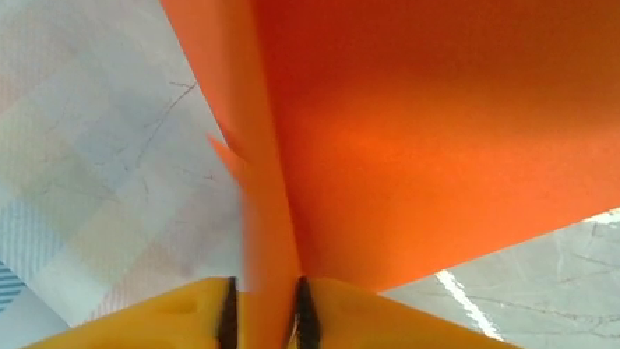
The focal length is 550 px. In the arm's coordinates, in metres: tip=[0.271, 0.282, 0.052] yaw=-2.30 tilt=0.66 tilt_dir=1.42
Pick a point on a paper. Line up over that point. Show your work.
Paper: pixel (450, 13)
Spot straight below the gripper: (363, 159)
Offset right in the image ≈ 0.008 m
Offset up in the image ≈ 0.039 m
Image right, in the arm's axes = (cos(yaw), sin(yaw)) = (cos(-2.30), sin(-2.30)) = (-0.666, -0.746)
Image up, in the arm's axes = (-sin(yaw), cos(yaw)) = (0.746, -0.666)
Move = offset right × image right + offset up × image up = 0.008 × (-0.666, -0.746) + 0.039 × (0.746, -0.666) = (0.024, -0.032) m
Target = tip + move = (0.271, 0.282) + (0.024, -0.032) = (0.295, 0.250) m
Length of the move = √(0.024² + (-0.032)²) = 0.040 m
Lined up to begin with (within 0.02 m)? 0.040 ≥ 0.02, so no
